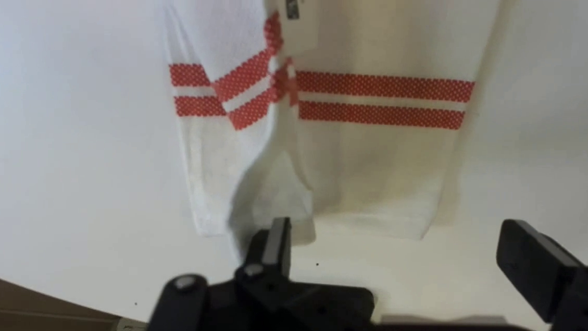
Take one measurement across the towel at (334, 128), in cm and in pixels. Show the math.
Real size ≈ 14.1 cm
Endpoints: (179, 128), (461, 128)
Size in pixels = 461 − 179 = 282 px
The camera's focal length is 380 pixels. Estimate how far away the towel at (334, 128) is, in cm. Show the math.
Distance = focal length × real size / size in pixels = 380 × 14.1 / 282 = 19.0 cm
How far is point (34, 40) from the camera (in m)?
0.168
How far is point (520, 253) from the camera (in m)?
0.145
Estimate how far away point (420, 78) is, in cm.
18.2
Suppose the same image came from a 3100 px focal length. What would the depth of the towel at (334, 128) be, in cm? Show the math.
Distance = focal length × real size / size in pixels = 3100 × 14.1 / 282 = 155.0 cm
